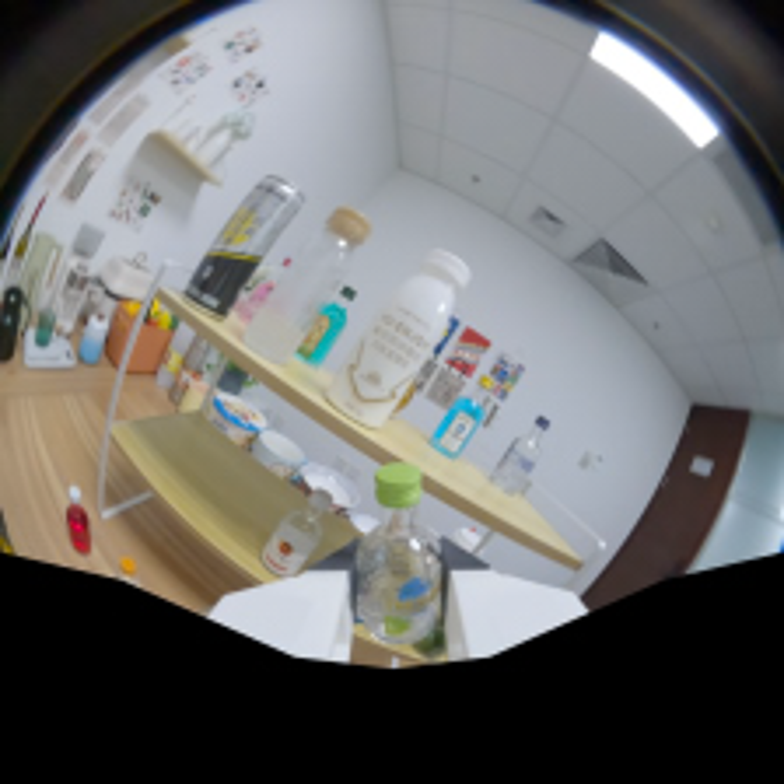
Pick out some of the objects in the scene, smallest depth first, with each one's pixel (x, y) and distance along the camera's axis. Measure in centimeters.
- white bottle: [404, 334], 21.3 cm
- black and clear bottle: [260, 218], 21.8 cm
- clear bottle with wooden lid: [316, 274], 22.3 cm
- small clear glass bottle: [299, 533], 23.0 cm
- small clear glass bottle: [516, 463], 31.8 cm
- teal liquid bottle: [463, 418], 31.8 cm
- teal liquid bottle: [330, 323], 33.8 cm
- white bowl: [271, 449], 61.1 cm
- white bowl: [344, 495], 67.5 cm

